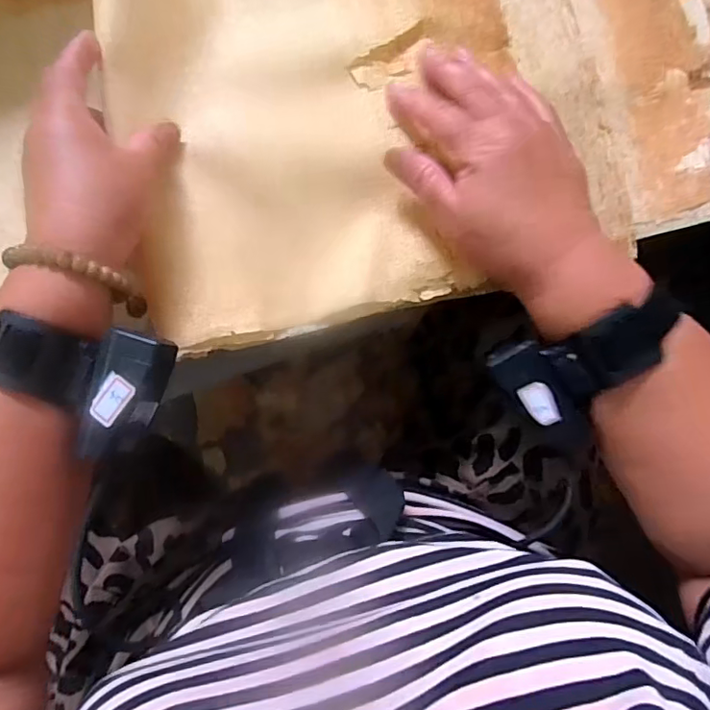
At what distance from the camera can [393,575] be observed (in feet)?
0.945

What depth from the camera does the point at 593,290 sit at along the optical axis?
1.002 feet

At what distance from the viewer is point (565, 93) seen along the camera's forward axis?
0.395m

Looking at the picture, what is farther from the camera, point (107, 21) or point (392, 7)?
point (392, 7)

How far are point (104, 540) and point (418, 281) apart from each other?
317mm

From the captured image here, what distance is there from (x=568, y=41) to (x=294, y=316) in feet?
0.906

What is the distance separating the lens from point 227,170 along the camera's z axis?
0.363 metres

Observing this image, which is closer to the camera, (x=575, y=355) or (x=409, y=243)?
(x=575, y=355)

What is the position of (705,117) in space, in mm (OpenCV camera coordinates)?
(239, -163, 392)

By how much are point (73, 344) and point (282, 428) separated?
1.990ft

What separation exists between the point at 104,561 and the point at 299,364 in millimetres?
480

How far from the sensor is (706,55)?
40.5 cm

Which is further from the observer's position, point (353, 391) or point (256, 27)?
point (353, 391)

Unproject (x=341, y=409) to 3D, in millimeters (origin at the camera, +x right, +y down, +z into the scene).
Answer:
(-23, 87, 866)

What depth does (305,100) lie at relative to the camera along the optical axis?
0.376m

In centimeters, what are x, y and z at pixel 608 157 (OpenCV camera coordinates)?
(17.8, -14.0, 39.9)

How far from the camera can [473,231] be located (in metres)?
0.329

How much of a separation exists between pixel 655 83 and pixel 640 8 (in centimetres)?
5.6

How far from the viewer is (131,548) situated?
410 millimetres

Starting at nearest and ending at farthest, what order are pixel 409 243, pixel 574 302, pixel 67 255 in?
pixel 67 255
pixel 574 302
pixel 409 243

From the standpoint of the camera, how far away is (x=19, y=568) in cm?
24.8

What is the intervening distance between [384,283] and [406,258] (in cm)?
2.2

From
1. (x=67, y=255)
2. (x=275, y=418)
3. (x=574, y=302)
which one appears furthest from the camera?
(x=275, y=418)
